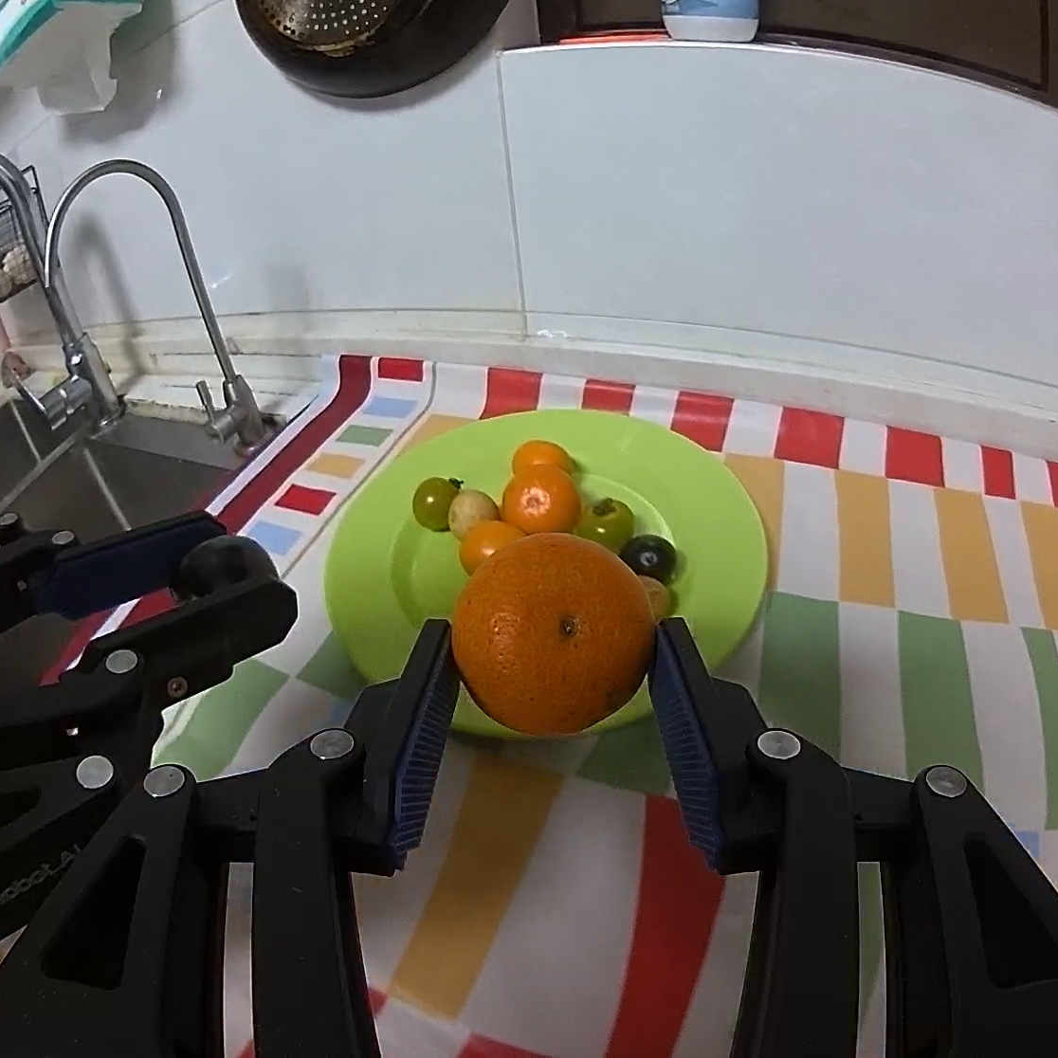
1. Treated as a south-up map, would the faucet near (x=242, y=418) lie to the north of the large orange near (x=553, y=628)?
[a] yes [b] no
b
2. To drag the faucet away from the dark fruit near (x=647, y=555), should I pull it rightward in the picture?
[a] yes [b] no
b
3. Going sideways from the right border of the picture to the faucet, would the path cross the dark fruit near (x=647, y=555)'s horizontal position?
[a] no [b] yes
b
4. If this were one lens of a stereo pair, which would show the larger disparity between left and right images: the large orange near (x=553, y=628) or the faucet?
[a] the large orange [b] the faucet
a
